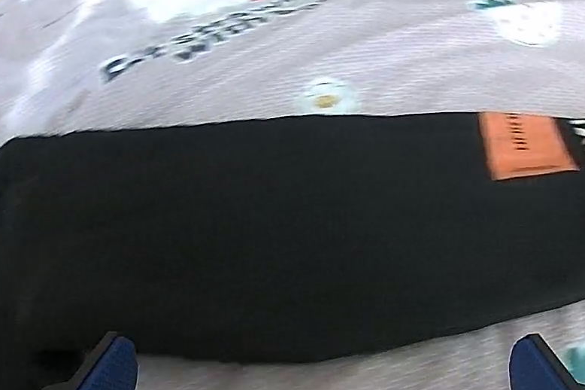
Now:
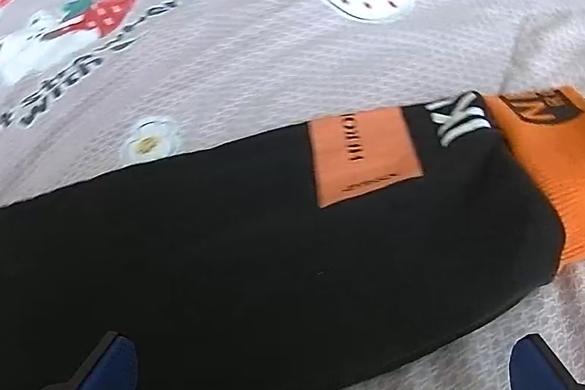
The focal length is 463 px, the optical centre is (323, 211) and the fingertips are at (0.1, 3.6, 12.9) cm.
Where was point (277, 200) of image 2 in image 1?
[453, 168]
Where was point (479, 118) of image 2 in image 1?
out of view
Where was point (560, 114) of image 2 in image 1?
out of view
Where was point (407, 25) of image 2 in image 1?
[553, 54]
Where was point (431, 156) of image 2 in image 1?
[582, 158]
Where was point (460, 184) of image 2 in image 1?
out of view
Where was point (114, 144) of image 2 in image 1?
[289, 94]
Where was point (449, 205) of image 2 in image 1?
out of view
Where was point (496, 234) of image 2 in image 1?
out of view
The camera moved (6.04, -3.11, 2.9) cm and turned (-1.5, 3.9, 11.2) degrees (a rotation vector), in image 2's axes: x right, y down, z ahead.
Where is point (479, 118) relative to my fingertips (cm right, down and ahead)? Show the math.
Match in image 1: out of view, so can't triangulate
Depth by eye ~ 17.0 cm
Right of the camera ~ 6.0 cm
Down from the camera ~ -3.6 cm
Offset = (right, down, depth) - fingertips = (6.0, -3.6, 17.0) - (0.1, 3.6, 12.9) = (5.9, -7.2, 4.1) cm
Would closing now pinch that exact spot? no
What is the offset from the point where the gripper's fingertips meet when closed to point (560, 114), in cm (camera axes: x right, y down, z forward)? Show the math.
Match in image 1: out of view, so can't triangulate
Depth by eye ~ 16.2 cm
Right of the camera ~ 9.3 cm
Down from the camera ~ -3.8 cm
Offset = (right, down, depth) - fingertips = (9.3, -3.8, 16.2) - (0.1, 3.6, 12.9) = (9.2, -7.4, 3.3) cm
Would closing now pinch that exact spot? no
